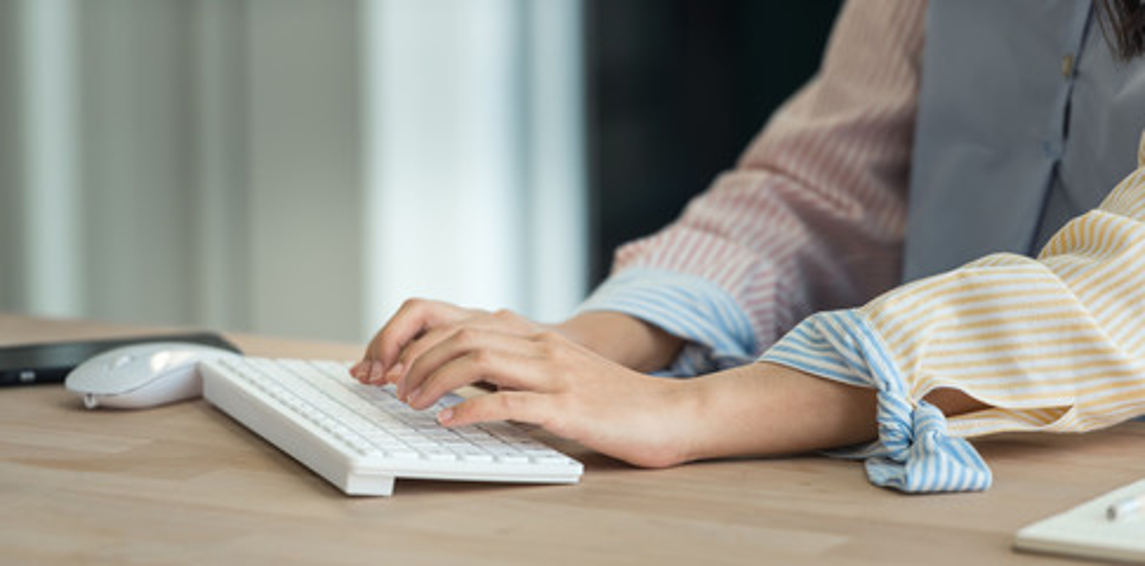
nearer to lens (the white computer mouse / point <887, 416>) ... point <887, 416>
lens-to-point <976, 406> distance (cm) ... 115.5
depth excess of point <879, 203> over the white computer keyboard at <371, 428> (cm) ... 57.3
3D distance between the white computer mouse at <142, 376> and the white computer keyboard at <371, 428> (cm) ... 22.6
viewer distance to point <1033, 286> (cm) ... 112.8
